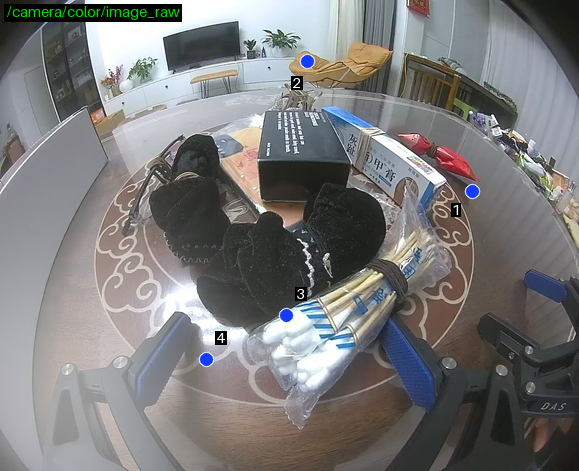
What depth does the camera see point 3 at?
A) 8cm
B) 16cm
A) 8cm
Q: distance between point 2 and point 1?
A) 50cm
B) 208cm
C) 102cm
B) 208cm
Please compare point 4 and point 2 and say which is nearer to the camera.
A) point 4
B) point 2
A) point 4
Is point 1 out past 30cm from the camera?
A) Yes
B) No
B) No
